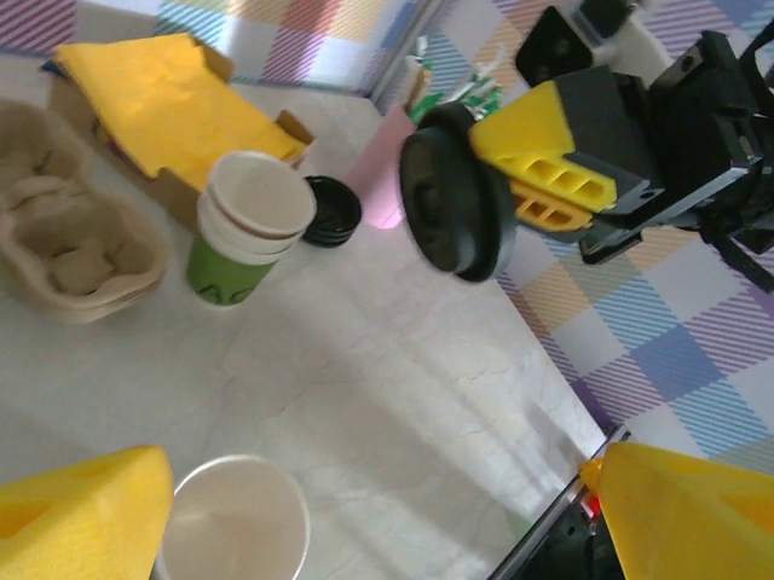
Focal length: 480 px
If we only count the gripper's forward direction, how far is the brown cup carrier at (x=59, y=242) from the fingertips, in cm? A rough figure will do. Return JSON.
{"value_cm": 30}
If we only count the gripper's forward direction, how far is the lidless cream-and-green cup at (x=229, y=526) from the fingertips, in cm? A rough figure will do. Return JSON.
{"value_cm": 18}
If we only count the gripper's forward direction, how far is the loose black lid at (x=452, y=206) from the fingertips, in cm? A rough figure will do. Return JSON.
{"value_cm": 13}
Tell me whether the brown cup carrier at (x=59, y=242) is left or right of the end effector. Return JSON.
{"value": "left"}
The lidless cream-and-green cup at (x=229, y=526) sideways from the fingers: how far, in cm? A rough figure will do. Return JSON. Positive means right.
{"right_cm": -12}
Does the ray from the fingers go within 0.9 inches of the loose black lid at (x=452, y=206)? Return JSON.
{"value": false}
